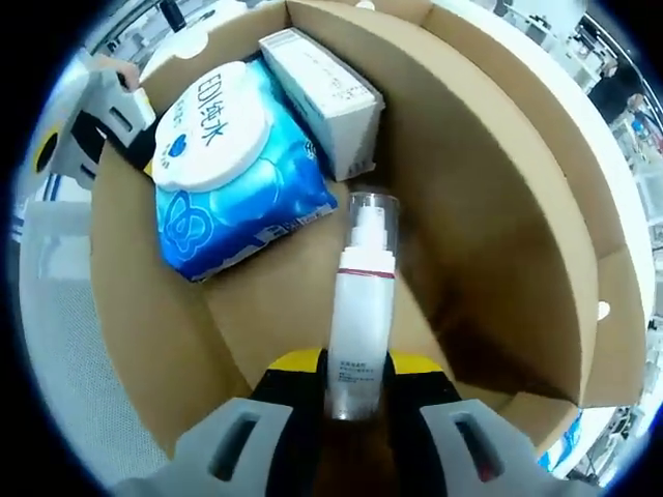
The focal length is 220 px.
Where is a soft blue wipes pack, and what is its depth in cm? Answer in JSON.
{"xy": [238, 178], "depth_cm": 8.0}
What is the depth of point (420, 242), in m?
0.122
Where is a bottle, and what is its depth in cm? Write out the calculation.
Location: (367, 268)
Opposite edges: (334, 304), (392, 310)
Size in the image = sqrt((392 - 334)**2 + (310 - 304)**2) = 58 px
True size ~ 2.7 cm
Depth = focal length * true size / size in the image = 220 * 2.7 / 58 = 10.2 cm
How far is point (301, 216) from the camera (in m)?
0.106
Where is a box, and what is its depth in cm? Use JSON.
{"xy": [498, 289], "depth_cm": 7.2}
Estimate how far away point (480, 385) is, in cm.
9.2
